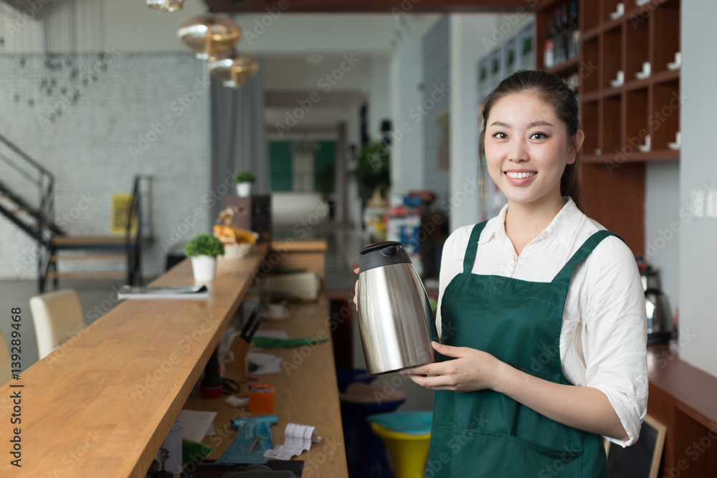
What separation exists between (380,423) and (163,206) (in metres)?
7.23

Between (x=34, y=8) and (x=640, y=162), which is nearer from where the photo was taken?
(x=640, y=162)

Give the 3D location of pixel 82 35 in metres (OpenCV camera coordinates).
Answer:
(-3.86, -2.84, 8.86)

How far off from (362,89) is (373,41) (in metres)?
5.02

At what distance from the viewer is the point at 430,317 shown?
4.27 ft

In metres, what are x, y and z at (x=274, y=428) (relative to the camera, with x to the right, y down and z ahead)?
(-0.27, 0.62, 2.08)

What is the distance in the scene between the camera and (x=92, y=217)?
29.6 ft

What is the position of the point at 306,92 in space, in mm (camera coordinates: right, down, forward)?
(-1264, -3556, 15422)

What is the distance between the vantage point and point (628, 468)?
251 centimetres

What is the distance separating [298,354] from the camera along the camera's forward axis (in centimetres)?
301

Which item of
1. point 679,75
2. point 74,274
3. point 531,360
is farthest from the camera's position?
point 74,274

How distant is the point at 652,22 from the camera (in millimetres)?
2842

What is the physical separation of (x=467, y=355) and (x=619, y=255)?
0.32 meters

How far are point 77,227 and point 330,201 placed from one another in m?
12.9

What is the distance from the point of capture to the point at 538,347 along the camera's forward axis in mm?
1199

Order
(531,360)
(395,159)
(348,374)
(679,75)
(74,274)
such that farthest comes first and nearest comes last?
1. (395,159)
2. (74,274)
3. (348,374)
4. (679,75)
5. (531,360)

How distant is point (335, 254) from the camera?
1075 centimetres

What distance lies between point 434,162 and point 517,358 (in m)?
7.88

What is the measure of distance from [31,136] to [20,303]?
2.86m

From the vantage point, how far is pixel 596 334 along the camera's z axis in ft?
3.67

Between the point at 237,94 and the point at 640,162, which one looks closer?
the point at 640,162

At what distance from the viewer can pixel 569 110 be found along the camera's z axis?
121 cm

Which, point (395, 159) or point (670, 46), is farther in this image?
point (395, 159)
